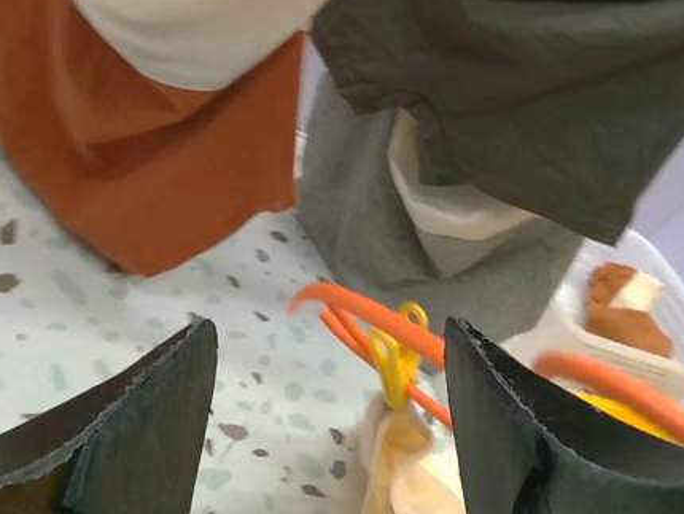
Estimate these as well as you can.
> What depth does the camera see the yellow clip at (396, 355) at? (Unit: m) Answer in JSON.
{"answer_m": 0.319}
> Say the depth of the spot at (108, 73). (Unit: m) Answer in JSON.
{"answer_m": 0.375}
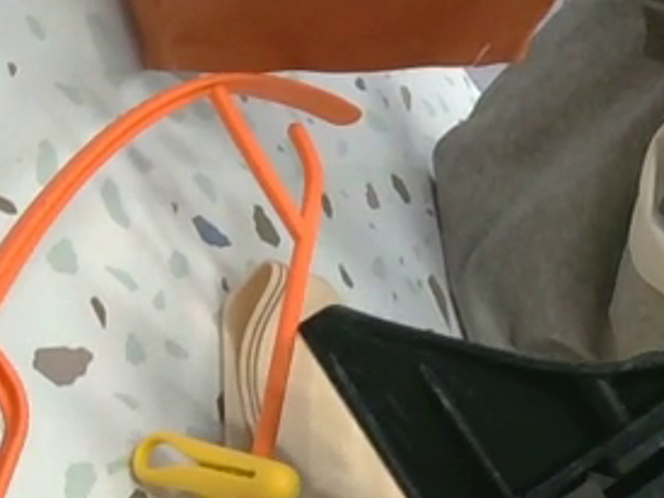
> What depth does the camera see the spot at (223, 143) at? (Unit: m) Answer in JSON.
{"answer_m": 0.420}
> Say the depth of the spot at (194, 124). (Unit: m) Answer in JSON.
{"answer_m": 0.410}
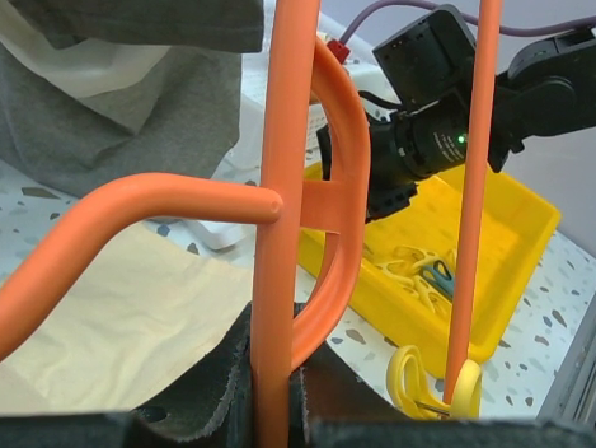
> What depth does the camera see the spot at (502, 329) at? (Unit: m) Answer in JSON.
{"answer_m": 0.438}
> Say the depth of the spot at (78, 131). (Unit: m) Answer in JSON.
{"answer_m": 0.424}
